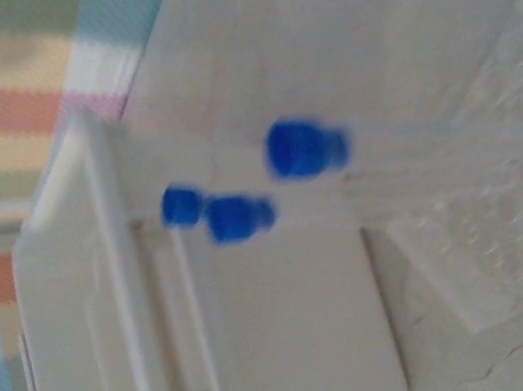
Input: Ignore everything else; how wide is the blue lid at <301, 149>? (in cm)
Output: Roughly 1.4cm
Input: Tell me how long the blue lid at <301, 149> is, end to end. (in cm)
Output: Roughly 2.2cm
